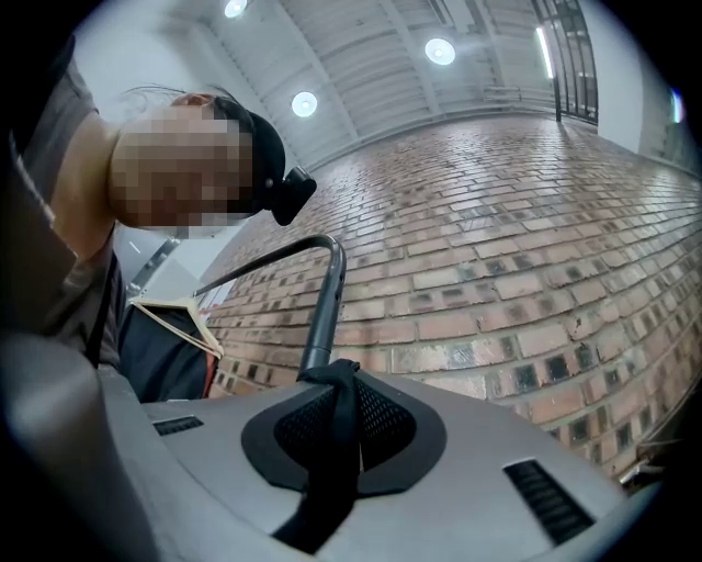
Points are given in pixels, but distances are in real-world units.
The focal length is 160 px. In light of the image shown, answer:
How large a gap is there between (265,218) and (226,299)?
1.35m

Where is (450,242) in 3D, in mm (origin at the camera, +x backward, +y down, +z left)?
(-454, -117, -298)

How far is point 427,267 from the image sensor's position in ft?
1.42

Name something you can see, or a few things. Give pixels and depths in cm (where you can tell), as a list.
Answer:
- rack (321, 307): 17.2 cm
- hanger (165, 317)

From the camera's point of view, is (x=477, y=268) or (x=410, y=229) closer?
(x=477, y=268)

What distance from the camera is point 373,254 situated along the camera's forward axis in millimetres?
564

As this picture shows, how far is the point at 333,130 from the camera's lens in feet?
10.49

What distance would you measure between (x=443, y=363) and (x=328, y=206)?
3.671 feet

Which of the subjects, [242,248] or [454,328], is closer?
[454,328]

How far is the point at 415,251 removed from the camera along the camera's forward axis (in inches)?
19.16

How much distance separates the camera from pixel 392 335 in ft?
1.16

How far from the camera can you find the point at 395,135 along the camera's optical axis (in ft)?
8.94

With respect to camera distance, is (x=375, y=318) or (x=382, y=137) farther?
(x=382, y=137)

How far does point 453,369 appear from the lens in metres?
0.26

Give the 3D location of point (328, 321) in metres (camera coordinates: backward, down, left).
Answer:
(-0.163, 0.041, 0.024)

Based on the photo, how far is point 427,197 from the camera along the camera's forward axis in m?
0.67

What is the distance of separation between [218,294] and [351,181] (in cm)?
139.1

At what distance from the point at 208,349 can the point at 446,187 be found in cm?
129.5
